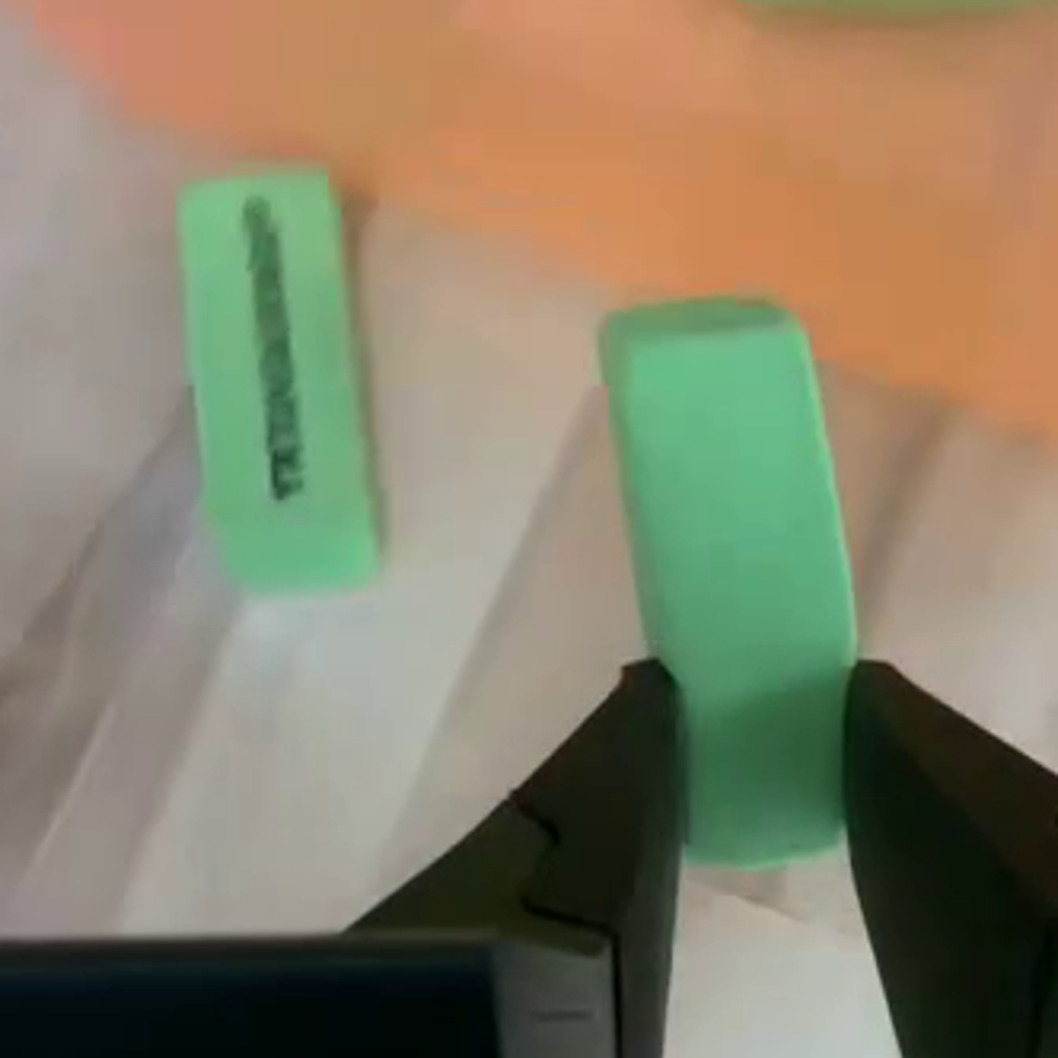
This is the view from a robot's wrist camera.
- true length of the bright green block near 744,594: 6 cm
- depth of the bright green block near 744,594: 11 cm
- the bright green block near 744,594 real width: 2 cm
